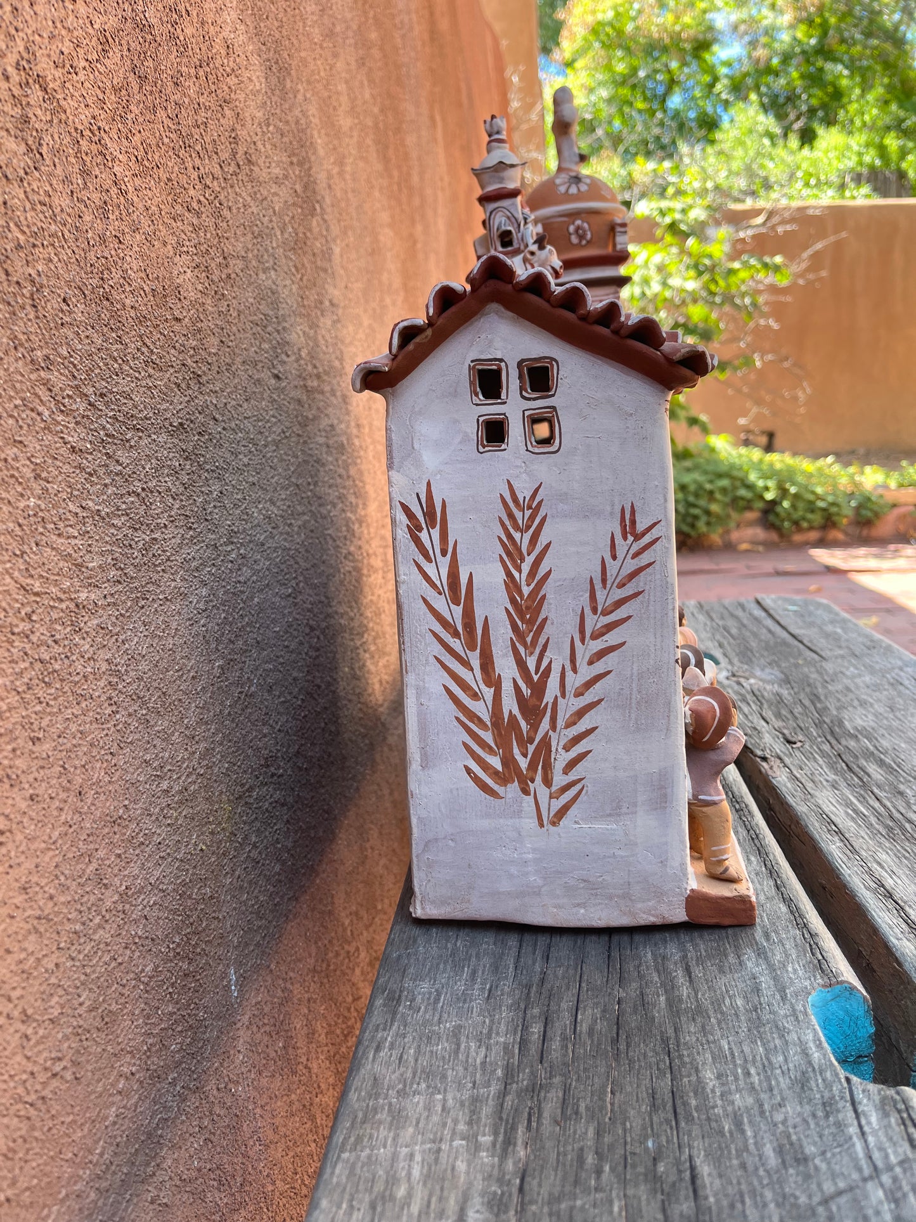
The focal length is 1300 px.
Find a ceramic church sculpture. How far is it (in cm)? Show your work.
Location: (536, 588)
Edge pixels: (494, 117), (561, 924)
Apparent size = √((561 - 494)² + (924 - 117)²) = 810 px
Physical size ≈ 33.5 cm
Depth = focal length · physical size / apparent size = 1300 · 33.5 / 810 = 53.8 cm
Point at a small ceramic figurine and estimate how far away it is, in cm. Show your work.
Location: (706, 775)
Edge pixels: (709, 687), (714, 877)
Apparent size = √((714 - 709)² + (877 - 687)²) = 190 px
Physical size ≈ 8.4 cm
Depth = focal length · physical size / apparent size = 1300 · 8.4 / 190 = 57.5 cm
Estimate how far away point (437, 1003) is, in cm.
52.5
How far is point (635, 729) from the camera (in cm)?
54.0
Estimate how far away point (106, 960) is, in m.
0.451
